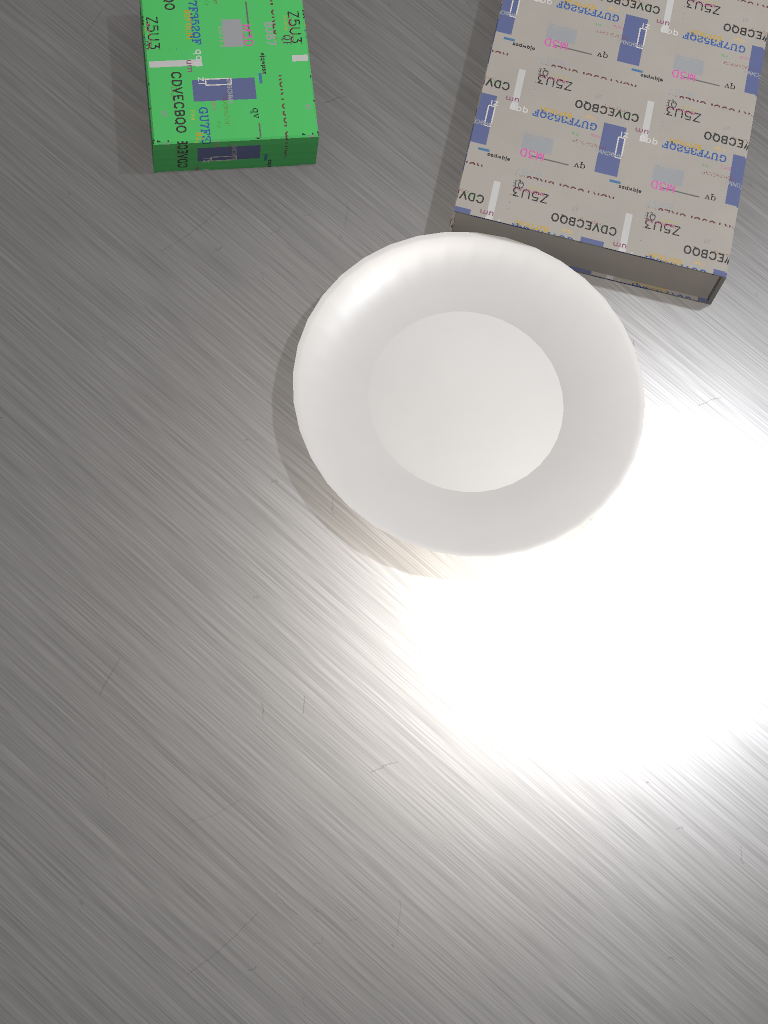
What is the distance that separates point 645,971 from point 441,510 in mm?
211

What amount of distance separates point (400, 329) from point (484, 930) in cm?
27.0

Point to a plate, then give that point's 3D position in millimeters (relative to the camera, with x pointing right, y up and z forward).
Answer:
(468, 394), at (38, 53, 838)

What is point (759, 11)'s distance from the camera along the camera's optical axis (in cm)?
89.8

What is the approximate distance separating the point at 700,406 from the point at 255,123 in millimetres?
241

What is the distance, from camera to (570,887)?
769 mm

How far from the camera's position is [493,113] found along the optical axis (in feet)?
2.829

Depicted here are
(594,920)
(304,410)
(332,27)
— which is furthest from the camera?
(332,27)

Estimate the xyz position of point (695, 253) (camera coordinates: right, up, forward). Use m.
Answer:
(0.142, 0.118, 0.847)

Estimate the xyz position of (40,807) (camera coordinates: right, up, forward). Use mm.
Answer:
(-140, -120, 758)

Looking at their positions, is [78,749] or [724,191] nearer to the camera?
[78,749]

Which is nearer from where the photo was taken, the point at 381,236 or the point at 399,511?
the point at 399,511

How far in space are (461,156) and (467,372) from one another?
0.376 ft

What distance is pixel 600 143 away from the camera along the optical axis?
33.96 inches

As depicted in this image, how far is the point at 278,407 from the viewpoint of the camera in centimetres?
83.0

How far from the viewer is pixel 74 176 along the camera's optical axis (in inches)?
33.87

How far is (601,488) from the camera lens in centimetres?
81.6

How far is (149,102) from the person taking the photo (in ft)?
2.785
